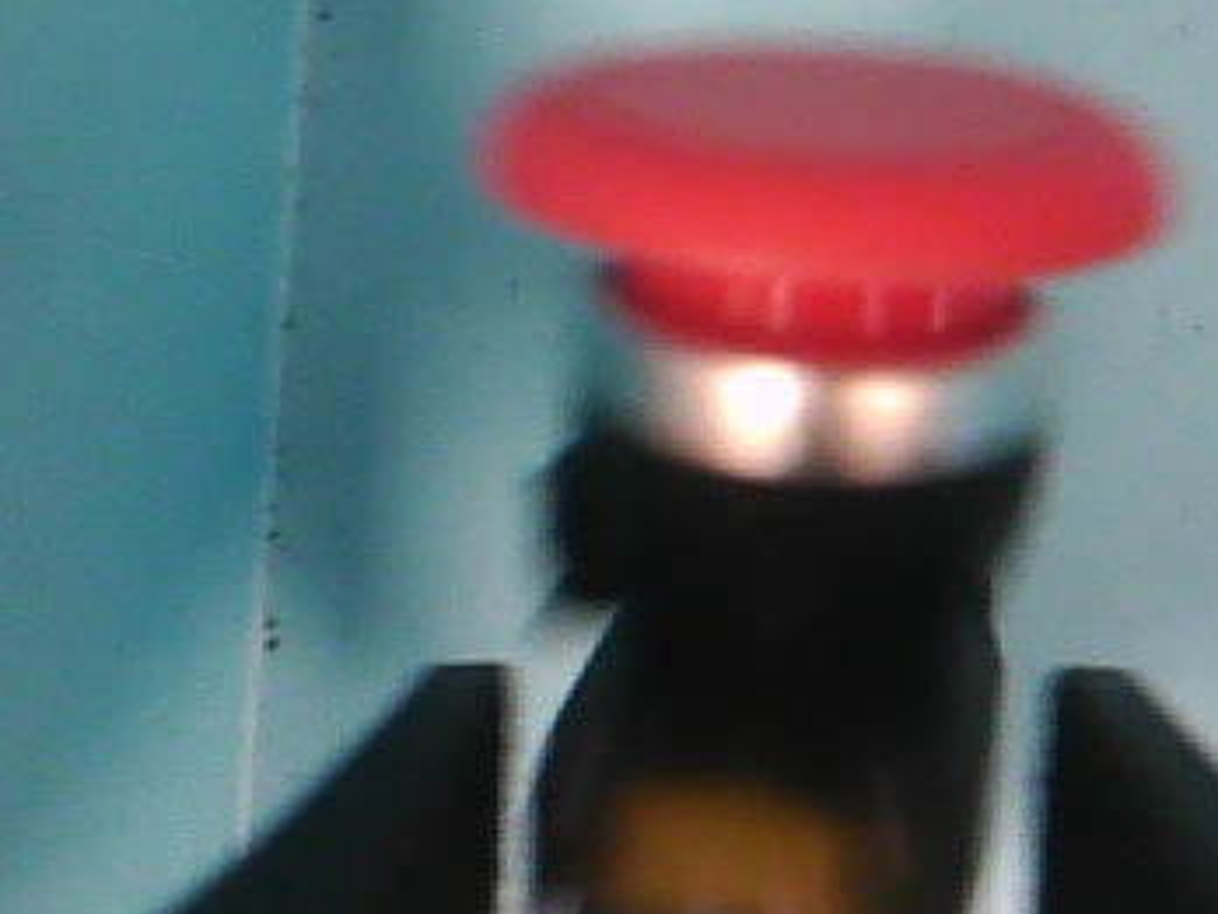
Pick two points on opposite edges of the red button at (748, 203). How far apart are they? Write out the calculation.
True span: about 6.4 cm
Endpoints: (486, 191), (1164, 224)
Span in pixels = sqrt((1164 - 486)^2 + (224 - 191)^2) = 679 px
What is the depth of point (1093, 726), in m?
0.10
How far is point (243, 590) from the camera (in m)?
0.16
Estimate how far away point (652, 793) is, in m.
0.11
